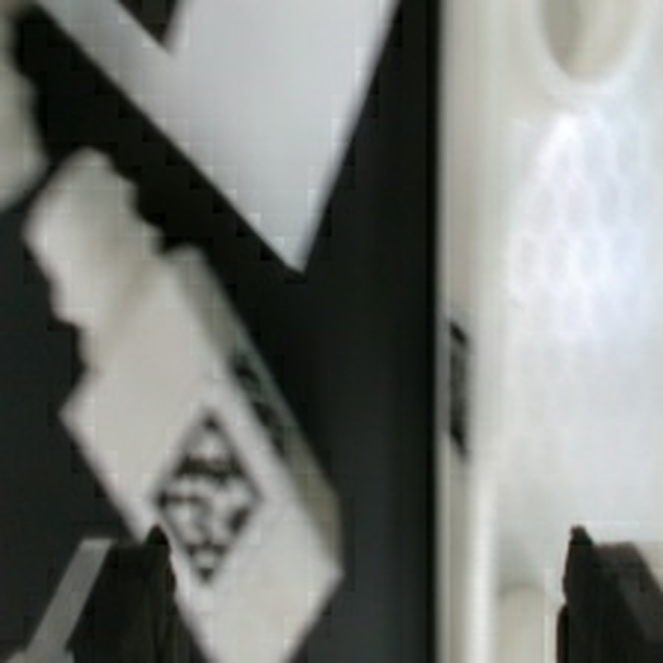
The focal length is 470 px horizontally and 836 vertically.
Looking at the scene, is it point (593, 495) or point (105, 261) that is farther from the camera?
point (593, 495)

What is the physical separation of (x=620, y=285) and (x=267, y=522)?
0.403 feet

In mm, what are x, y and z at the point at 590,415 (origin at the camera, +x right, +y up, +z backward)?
(87, -17, -160)

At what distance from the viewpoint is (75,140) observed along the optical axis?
0.137 m

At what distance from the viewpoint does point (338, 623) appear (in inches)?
6.22

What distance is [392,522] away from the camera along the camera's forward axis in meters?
0.158

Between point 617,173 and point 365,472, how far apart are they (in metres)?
0.098

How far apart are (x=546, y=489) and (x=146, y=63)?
0.149 m

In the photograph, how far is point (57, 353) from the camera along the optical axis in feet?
0.464

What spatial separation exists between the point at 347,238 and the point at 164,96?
59 mm

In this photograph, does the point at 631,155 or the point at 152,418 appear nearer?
the point at 152,418

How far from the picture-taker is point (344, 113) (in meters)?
0.142

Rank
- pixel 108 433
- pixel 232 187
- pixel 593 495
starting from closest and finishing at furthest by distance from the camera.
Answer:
pixel 108 433 < pixel 232 187 < pixel 593 495

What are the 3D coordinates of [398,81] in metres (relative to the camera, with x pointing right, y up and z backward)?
(0.019, 0.042, -0.143)

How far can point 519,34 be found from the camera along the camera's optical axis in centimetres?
13.7

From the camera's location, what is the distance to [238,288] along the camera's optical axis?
14.5 centimetres

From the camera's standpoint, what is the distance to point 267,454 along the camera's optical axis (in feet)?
0.402

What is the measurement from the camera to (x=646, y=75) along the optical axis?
0.150 metres

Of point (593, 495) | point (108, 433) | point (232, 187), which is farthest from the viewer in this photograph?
point (593, 495)

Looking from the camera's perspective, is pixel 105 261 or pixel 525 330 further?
pixel 525 330

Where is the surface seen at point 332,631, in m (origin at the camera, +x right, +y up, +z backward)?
(-0.001, -0.058, -0.157)

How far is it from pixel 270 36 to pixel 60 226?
64 millimetres
